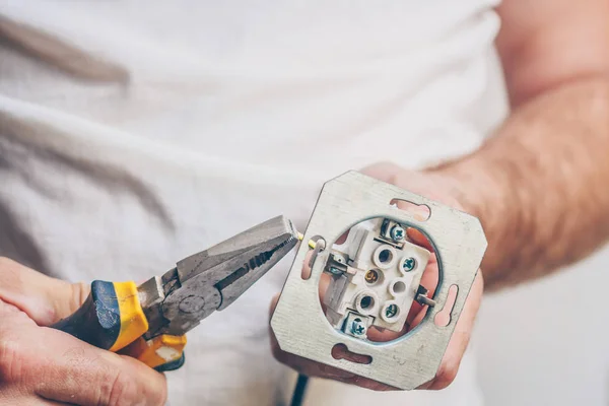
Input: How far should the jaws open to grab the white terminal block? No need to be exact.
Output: Approximately 4 cm.
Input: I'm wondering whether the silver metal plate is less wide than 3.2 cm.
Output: No
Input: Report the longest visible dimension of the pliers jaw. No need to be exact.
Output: 7 cm, roughly.
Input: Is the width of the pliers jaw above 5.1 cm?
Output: No
